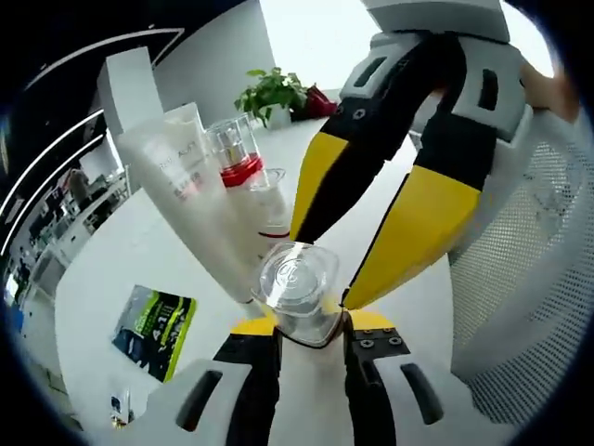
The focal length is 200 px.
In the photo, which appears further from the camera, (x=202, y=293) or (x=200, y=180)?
(x=202, y=293)

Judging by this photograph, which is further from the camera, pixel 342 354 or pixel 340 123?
pixel 342 354

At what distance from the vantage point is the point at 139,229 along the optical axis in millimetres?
398

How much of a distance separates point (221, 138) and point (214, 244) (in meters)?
0.076

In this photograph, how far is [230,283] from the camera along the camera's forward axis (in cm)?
14.1

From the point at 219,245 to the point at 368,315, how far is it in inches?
4.03

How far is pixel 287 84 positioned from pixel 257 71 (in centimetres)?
21.6

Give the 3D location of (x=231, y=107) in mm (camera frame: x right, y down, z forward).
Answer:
(-991, -1654, 2336)

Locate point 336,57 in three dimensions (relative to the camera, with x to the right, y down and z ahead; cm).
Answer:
(40.5, -189.3, 162.4)

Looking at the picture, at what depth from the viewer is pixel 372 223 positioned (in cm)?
25.2

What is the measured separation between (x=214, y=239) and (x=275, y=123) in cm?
94.1

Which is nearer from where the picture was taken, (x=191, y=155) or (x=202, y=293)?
(x=191, y=155)

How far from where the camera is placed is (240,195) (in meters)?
0.135

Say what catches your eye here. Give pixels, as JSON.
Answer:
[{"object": "white table", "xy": [111, 269]}, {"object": "clear-capped bottle", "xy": [295, 288]}]

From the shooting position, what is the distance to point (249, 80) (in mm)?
2031

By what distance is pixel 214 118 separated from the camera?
2498mm

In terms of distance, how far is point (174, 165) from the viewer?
89 millimetres

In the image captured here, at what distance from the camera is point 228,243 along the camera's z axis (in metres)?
0.129
